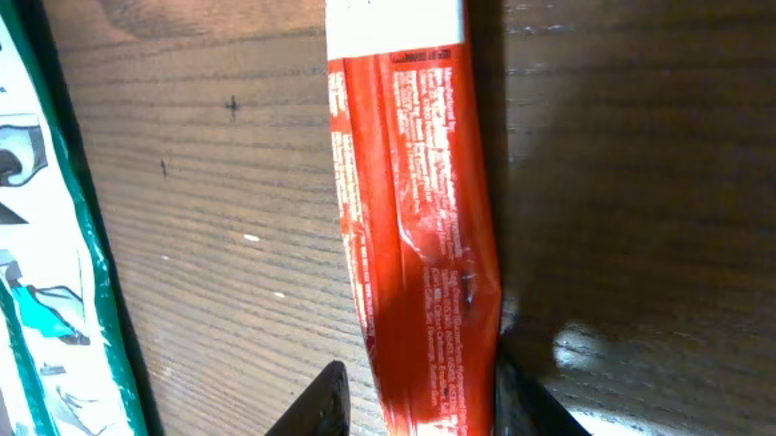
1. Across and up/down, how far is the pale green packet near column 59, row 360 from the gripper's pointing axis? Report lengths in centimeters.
left 14.3, down 4.7
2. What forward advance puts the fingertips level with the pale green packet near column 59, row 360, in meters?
0.064
